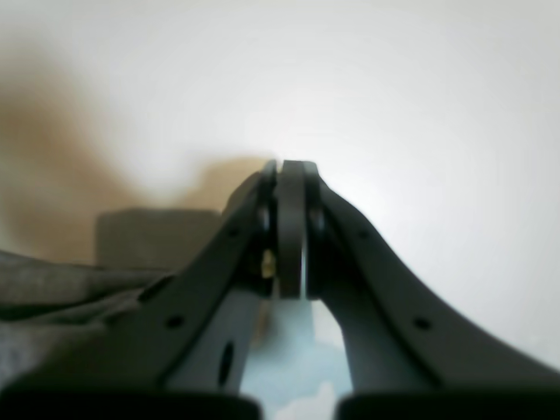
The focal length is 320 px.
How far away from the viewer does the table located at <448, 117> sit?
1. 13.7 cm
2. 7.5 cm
1
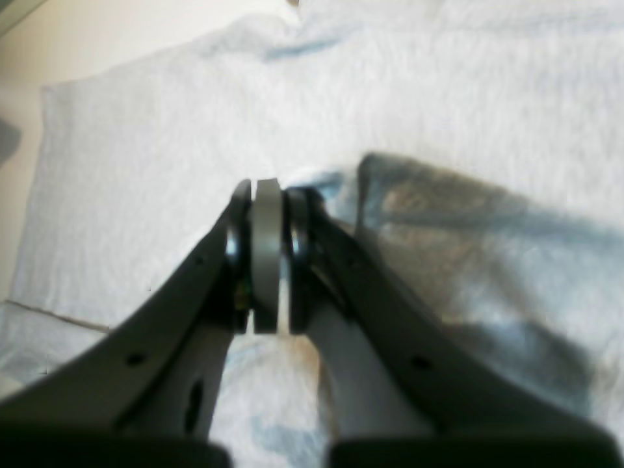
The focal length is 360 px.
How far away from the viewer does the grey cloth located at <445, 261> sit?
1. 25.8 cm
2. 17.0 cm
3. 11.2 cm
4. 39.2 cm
2
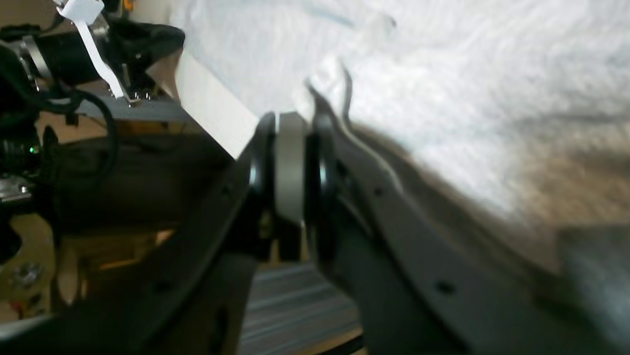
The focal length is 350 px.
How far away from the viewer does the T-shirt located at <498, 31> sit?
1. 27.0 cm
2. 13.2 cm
2
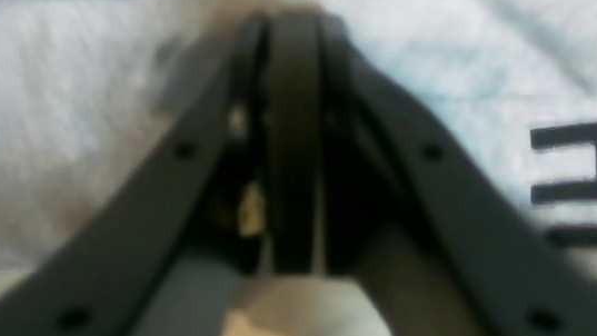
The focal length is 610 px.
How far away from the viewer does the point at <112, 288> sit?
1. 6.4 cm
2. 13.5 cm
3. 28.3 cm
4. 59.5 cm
1
